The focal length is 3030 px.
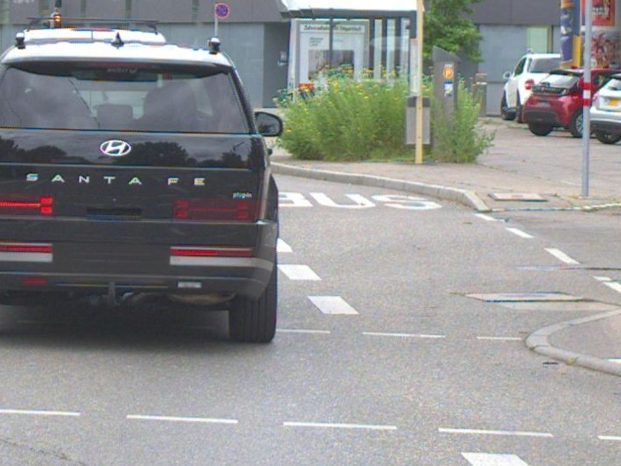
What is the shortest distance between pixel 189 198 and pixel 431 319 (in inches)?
165

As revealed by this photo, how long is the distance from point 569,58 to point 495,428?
63.2 m

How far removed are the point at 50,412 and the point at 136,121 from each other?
8.43ft

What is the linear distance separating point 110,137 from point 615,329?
4.40 meters

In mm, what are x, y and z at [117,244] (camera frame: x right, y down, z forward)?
(-1016, 60, 15906)

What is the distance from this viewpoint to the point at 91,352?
16849 mm

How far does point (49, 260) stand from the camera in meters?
16.0

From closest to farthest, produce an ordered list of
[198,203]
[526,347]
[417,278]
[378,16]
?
[198,203], [526,347], [417,278], [378,16]

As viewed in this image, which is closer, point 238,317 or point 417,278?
point 238,317

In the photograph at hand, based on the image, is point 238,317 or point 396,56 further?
point 396,56

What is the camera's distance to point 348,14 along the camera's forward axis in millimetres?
49165

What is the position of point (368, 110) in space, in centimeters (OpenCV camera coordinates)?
(90, -188, 4670)

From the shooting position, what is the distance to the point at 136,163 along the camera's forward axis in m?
15.9

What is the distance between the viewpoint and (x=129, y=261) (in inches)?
627

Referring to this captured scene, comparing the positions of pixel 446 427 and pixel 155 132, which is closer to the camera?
pixel 446 427

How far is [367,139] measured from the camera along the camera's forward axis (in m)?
46.8

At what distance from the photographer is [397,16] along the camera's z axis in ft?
161

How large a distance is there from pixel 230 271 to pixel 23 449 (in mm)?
4041

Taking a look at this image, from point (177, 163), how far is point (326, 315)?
13.4 feet

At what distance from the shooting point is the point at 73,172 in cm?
1592

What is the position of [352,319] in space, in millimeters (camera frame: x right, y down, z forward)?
(265, 552, 19614)

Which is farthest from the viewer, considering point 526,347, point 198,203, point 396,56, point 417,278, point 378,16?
point 396,56

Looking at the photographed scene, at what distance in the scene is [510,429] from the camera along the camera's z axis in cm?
1405
